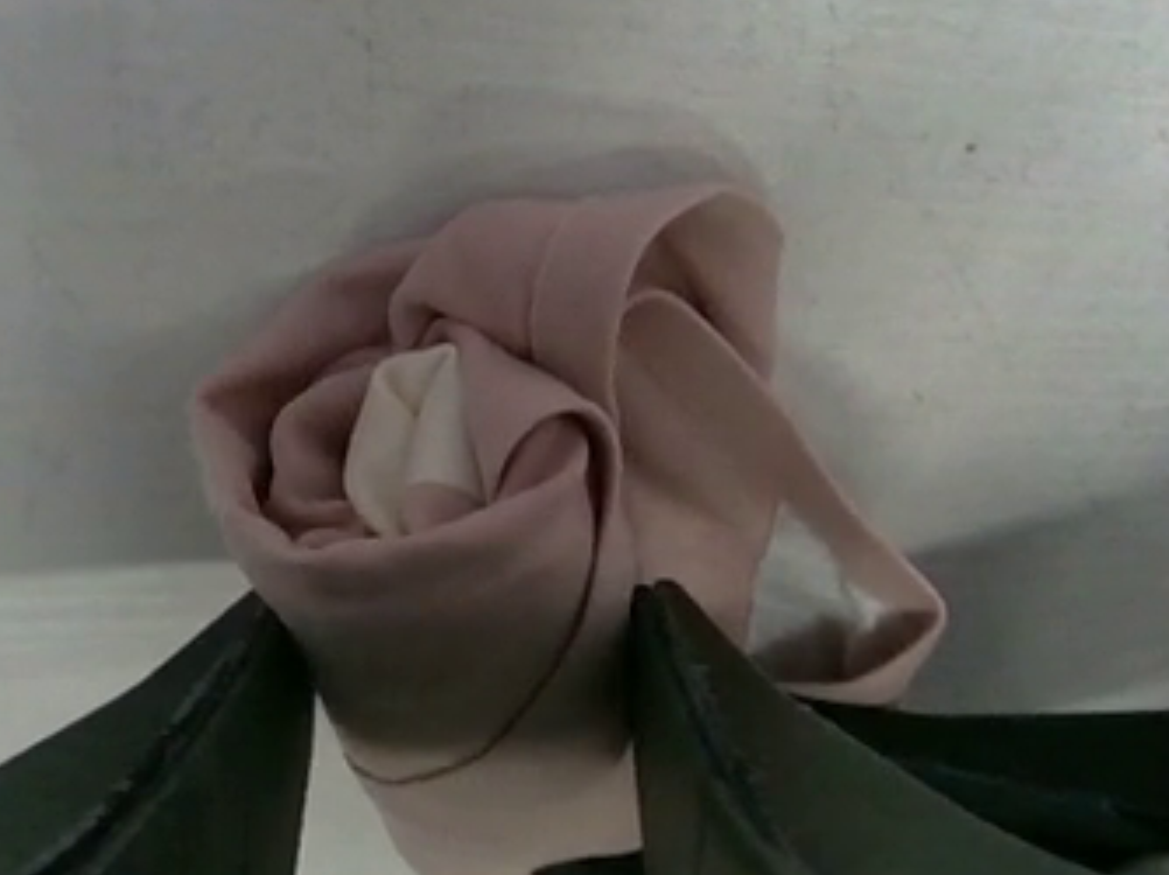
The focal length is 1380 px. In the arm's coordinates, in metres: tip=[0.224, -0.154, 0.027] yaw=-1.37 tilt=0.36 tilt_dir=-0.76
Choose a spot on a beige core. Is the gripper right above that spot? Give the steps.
Beige core: at (407, 425)
Going straight down, the gripper lands at: (478, 604)
Error right in the image ~ -0.006 m
Error up in the image ~ 0.027 m
Image right, in the arm's axes = (cos(yaw), sin(yaw)) = (cos(-1.37), sin(-1.37)) = (0.199, -0.980)
Image up, in the arm's axes = (-sin(yaw), cos(yaw)) = (0.980, 0.199)
Move = error right * image right + error up * image up = -0.006 * (0.199, -0.980) + 0.027 * (0.980, 0.199) = (0.025, 0.011) m
Target = tip + move = (0.224, -0.154) + (0.025, 0.011) = (0.249, -0.143) m
Length of the move = sqrt(0.025**2 + 0.011**2) = 0.027 m
Lined up (within 0.02 m)? 0.027 >= 0.02, so no
